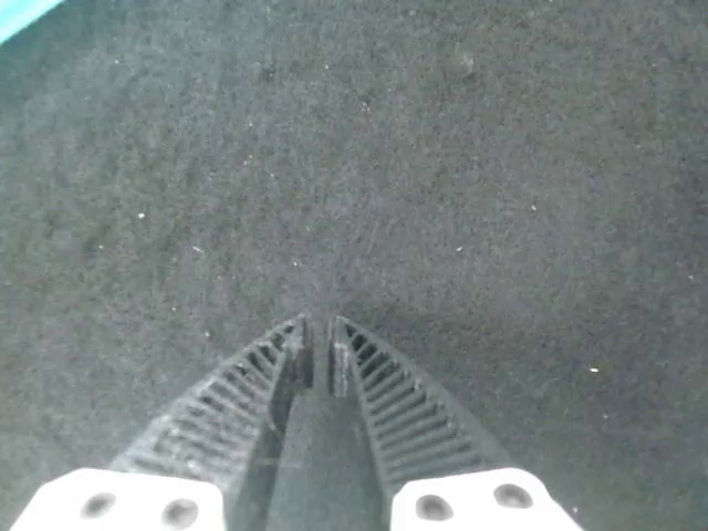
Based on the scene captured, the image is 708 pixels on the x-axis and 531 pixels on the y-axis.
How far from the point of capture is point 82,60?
147 millimetres

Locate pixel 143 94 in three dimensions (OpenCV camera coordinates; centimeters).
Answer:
(-5.9, -4.7, 14.5)

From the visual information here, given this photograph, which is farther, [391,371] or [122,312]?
[122,312]

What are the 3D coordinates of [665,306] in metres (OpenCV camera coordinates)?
(0.086, 0.013, 0.136)

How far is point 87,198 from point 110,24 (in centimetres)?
5.1

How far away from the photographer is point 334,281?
0.457 ft

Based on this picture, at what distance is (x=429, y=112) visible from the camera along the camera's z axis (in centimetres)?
14.2

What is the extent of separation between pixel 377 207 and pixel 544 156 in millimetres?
48

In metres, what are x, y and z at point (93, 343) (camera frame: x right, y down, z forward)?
(-0.071, 0.024, 0.141)

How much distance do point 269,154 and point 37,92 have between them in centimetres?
7.1

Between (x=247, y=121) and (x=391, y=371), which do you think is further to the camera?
(x=247, y=121)

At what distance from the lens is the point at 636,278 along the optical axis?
136 mm

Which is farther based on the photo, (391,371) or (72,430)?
(72,430)

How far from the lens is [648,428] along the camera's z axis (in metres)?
0.134

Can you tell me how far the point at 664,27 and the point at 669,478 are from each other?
0.124 m

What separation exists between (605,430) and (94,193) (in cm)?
15.5

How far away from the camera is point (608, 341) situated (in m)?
0.136

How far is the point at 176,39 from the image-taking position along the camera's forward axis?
14.6 centimetres

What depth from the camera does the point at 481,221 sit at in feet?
0.456

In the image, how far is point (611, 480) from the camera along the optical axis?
133mm

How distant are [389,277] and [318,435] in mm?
48
